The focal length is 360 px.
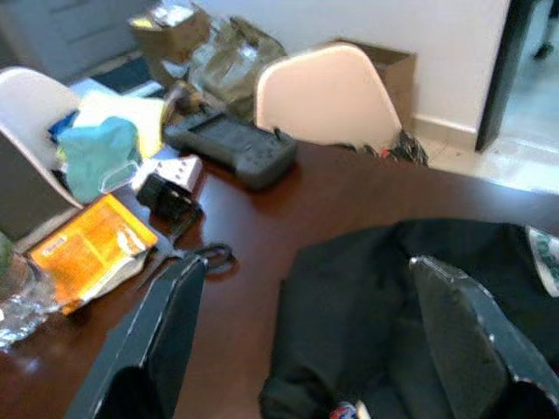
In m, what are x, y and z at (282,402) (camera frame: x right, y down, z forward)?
(-0.001, 0.126, 0.229)

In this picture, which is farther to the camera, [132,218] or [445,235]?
[132,218]

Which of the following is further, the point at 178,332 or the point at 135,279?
the point at 135,279

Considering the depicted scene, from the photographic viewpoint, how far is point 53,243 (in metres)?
0.45

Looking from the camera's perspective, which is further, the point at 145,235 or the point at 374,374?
the point at 145,235

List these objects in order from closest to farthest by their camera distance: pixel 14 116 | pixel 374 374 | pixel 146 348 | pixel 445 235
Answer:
pixel 146 348
pixel 374 374
pixel 445 235
pixel 14 116

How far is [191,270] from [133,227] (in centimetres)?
36.8

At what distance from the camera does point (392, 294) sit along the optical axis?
0.922ft

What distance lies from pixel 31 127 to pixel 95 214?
710 millimetres

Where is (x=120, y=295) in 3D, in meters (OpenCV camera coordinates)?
(-0.174, 0.093, 0.376)

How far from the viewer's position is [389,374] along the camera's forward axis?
0.647 ft

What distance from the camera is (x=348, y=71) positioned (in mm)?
699

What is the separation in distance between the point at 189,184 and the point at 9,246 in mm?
210

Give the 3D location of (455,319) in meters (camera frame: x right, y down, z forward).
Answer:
(0.041, 0.026, 0.084)

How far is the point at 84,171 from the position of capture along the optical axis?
954 millimetres

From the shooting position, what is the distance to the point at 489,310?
78mm

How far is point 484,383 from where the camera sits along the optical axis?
0.07 metres

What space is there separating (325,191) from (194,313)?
1.133ft

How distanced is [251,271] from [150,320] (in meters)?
0.29

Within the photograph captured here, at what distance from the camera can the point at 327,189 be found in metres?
0.43

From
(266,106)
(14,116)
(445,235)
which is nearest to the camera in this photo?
(445,235)

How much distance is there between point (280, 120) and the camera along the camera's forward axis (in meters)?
0.69

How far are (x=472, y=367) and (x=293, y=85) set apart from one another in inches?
26.21
